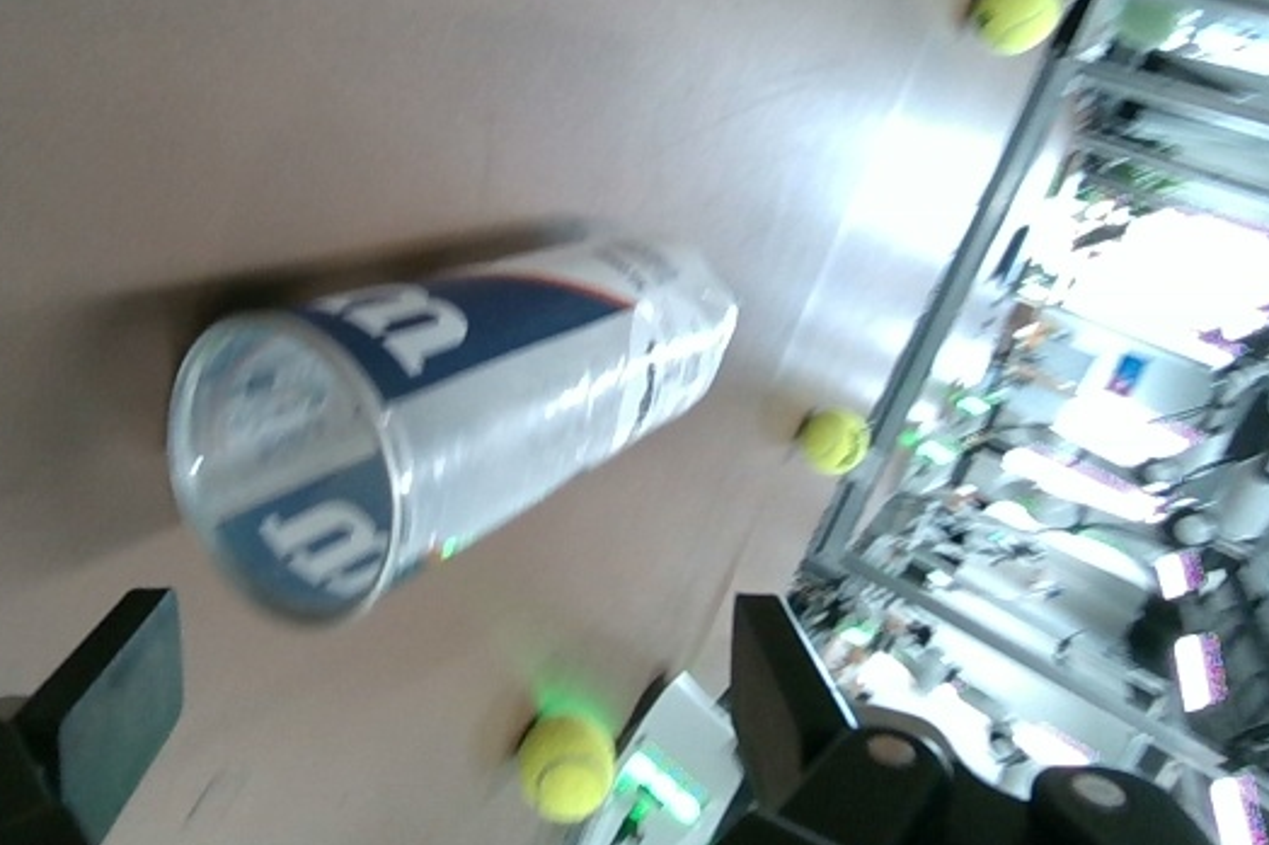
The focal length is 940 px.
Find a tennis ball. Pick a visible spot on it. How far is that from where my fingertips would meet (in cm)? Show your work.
Where the fingertips would meet: pixel (454, 646), depth: about 16.4 cm
Tennis ball: pixel (567, 751), depth: about 61.9 cm
Ahead = object depth - fingertip depth = 61.9 - 16.4 = 45.5 cm
Right of the fingertips: about 4.6 cm
Down from the fingertips: about 24.3 cm
Total distance = sqrt(ahead^2 + right^2 + down^2) = sqrt(45.5^2 + 4.6^2 + 24.3^2) = 51.8 cm
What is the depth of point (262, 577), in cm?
22.9
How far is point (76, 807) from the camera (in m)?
0.12
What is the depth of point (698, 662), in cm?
112.9
